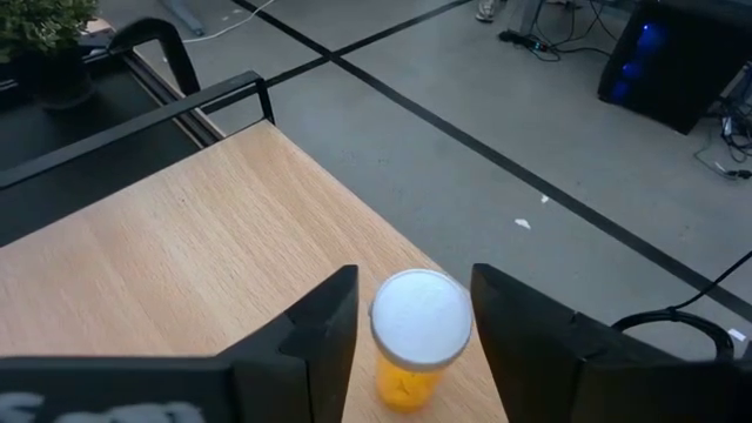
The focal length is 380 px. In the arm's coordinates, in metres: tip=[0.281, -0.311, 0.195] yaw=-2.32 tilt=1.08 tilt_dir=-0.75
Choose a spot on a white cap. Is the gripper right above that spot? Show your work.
White cap: at (421, 309)
Going straight down, the gripper lands at: (414, 277)
Error right in the image ≈ 0.001 m
Error up in the image ≈ -0.013 m
Image right, in the arm's axes = (cos(yaw), sin(yaw)) = (cos(-2.32), sin(-2.32)) = (-0.681, -0.732)
Image up, in the arm's axes = (-sin(yaw), cos(yaw)) = (0.732, -0.681)
Move = error right · image right + error up · image up = 0.001 · (-0.681, -0.732) + (-0.013) · (0.732, -0.681) = (-0.010, 0.008) m
Target = tip + move = (0.281, -0.311) + (-0.010, 0.008) = (0.271, -0.303) m
Length of the move = √((-0.010)² + 0.008²) = 0.013 m
Lined up (within 0.02 m)? 0.013 < 0.02, so yes
